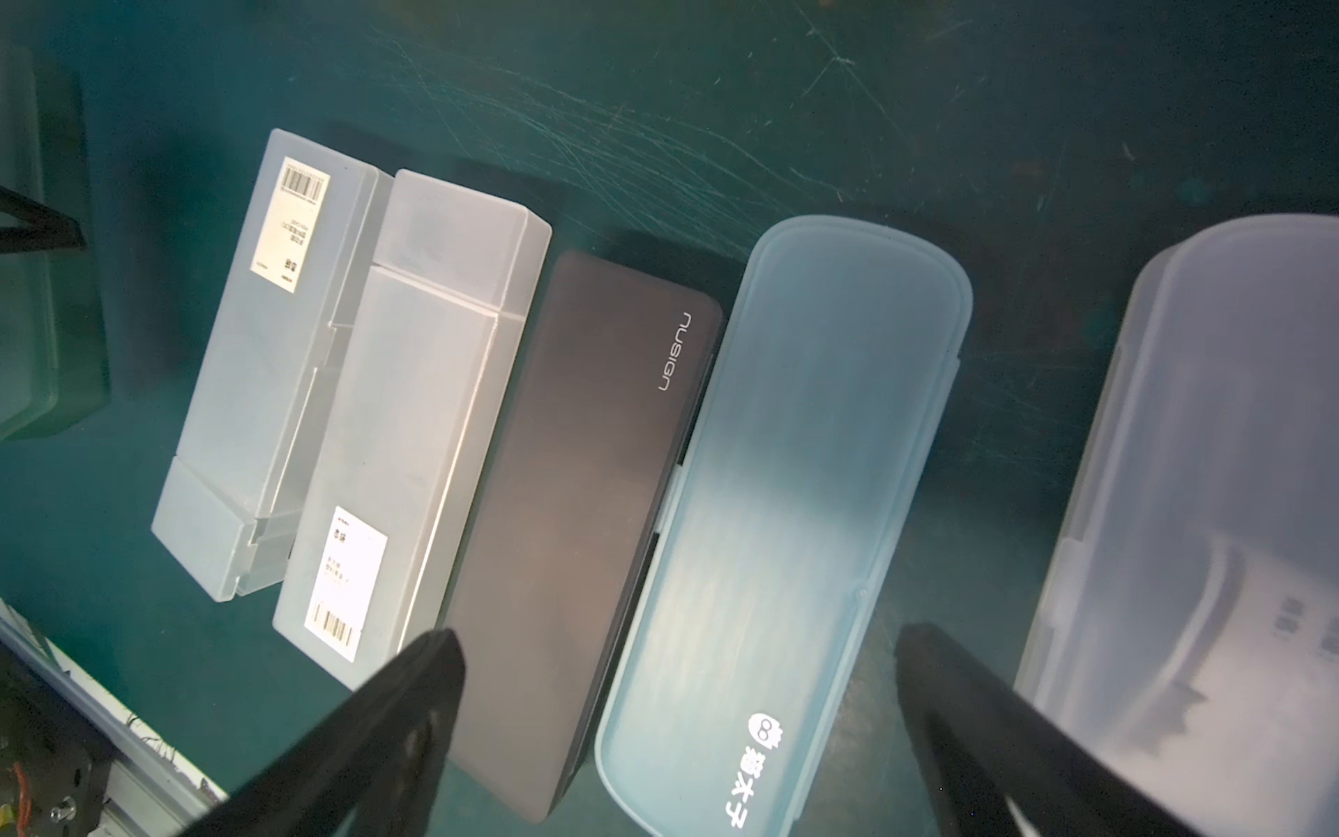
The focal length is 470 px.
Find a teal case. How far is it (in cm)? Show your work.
Pixel: (825, 399)
Endpoints: (670, 495), (886, 570)
Size in pixels = √((886 - 670)² + (570 - 495)²) = 229 px
Physical size ≈ 7.6 cm
Distance from the camera = focal length × physical size / size in pixels = 470 × 7.6 / 229 = 15.6 cm
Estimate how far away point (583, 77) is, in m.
0.211
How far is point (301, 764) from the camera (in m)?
0.060
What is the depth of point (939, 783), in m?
0.087
